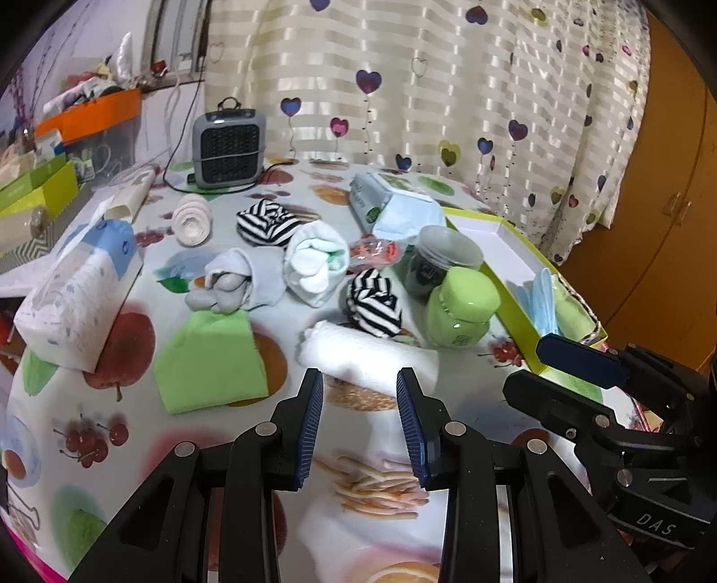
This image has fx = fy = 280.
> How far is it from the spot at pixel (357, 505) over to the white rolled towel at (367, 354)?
10.3 centimetres
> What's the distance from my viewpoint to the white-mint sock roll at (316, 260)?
21.0 centimetres
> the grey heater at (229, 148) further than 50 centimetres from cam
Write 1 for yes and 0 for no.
0
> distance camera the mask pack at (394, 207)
29.5 centimetres
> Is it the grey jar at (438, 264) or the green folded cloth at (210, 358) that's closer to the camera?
the green folded cloth
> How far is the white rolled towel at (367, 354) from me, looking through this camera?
19.2 centimetres
